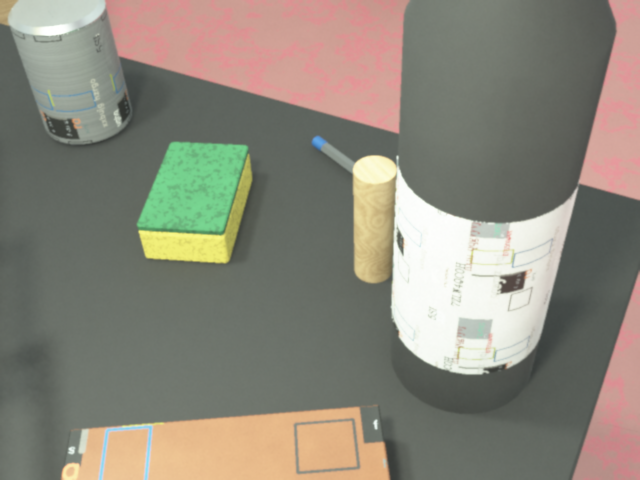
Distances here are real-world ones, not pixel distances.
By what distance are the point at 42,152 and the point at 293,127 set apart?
8.26 inches

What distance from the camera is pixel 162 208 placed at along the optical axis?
1.825 feet

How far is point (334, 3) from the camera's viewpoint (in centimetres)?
225.1

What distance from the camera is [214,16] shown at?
87.56 inches

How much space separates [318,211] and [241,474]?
239mm

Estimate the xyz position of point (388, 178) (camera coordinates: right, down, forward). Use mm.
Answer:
(42, -37, 484)

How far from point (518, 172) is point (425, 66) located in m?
0.061

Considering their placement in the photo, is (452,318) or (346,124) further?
(346,124)

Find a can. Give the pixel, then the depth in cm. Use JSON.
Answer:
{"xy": [72, 68], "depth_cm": 61.1}

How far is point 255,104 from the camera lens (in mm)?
699

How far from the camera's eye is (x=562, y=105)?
31.8 cm

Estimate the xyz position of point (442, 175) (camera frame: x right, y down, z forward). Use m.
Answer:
(0.054, -0.028, 0.352)

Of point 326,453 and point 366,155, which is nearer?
point 326,453

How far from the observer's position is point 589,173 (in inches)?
66.60

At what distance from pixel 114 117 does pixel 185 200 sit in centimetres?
14.4

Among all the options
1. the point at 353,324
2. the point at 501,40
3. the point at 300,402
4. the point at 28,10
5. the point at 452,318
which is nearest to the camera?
the point at 501,40

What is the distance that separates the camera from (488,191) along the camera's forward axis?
13.66 inches

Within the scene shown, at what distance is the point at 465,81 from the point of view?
313mm

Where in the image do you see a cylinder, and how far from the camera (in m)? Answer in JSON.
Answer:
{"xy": [374, 218], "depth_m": 0.502}
